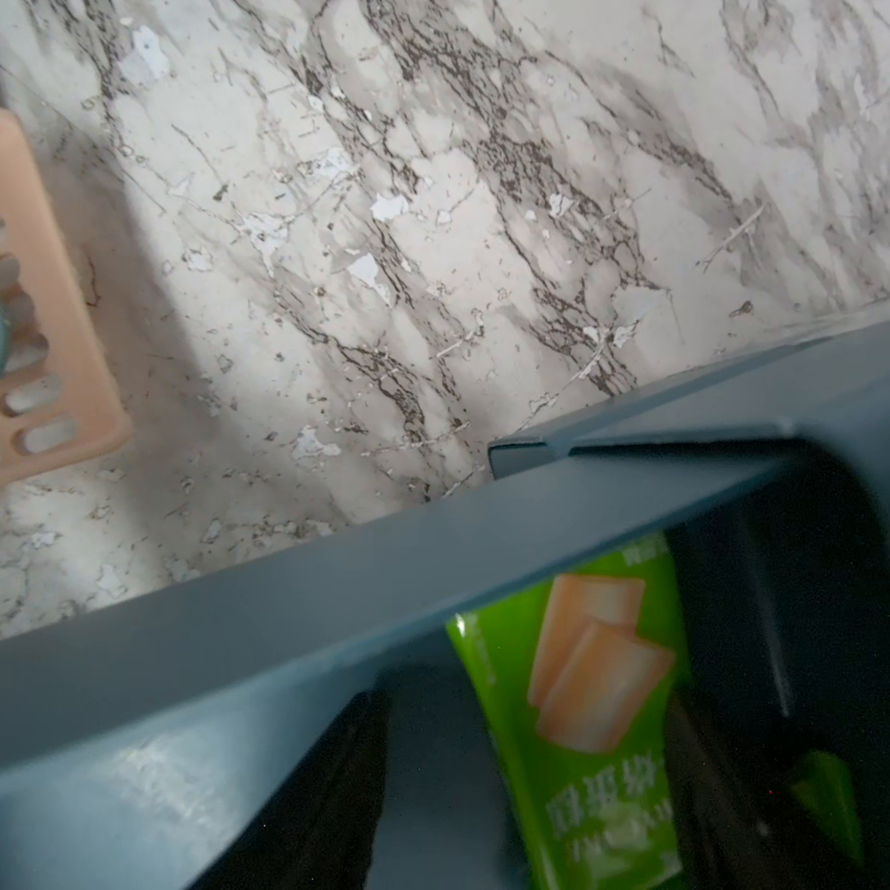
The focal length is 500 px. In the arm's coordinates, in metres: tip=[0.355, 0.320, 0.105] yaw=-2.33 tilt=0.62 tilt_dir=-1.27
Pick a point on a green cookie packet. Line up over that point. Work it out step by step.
Green cookie packet: at (599, 694)
Going straight down, the gripper lands at: (517, 726)
Offset right in the image ≈ 0.015 m
Offset up in the image ≈ 0.006 m
Image right, in the arm's axes = (cos(yaw), sin(yaw)) = (cos(-2.33), sin(-2.33)) = (-0.688, -0.725)
Image up, in the arm's axes = (-sin(yaw), cos(yaw)) = (0.725, -0.688)
Move = offset right × image right + offset up × image up = 0.015 × (-0.688, -0.725) + 0.006 × (0.725, -0.688) = (-0.006, -0.015) m
Goal = tip + move = (0.355, 0.320) + (-0.006, -0.015) = (0.349, 0.305) m
Distance to move = √((-0.006)² + (-0.015)²) = 0.016 m
Lined up before moving (within 0.02 m)? 0.016 < 0.02, so yes
